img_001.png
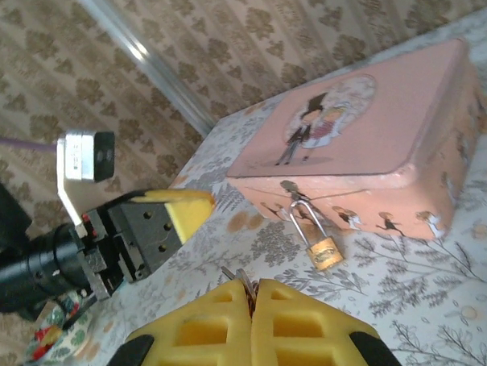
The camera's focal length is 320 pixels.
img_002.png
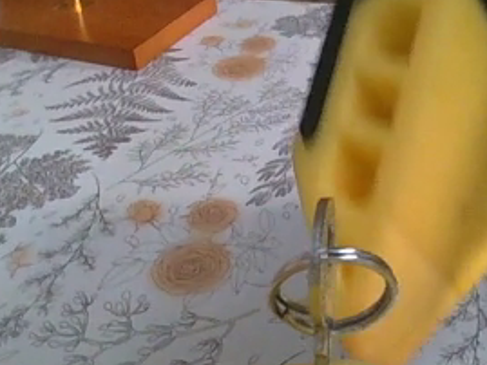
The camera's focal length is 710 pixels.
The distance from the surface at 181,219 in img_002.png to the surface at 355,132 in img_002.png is 28 centimeters.
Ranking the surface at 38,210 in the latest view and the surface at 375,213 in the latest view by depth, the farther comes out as the surface at 38,210 in the latest view.
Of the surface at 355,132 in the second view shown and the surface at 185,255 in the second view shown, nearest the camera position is the surface at 355,132 in the second view shown.
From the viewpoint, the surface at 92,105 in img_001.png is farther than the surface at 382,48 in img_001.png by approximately 21 centimeters.
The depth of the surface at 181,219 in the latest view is 39 centimeters.
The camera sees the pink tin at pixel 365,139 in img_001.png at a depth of 27 centimeters.
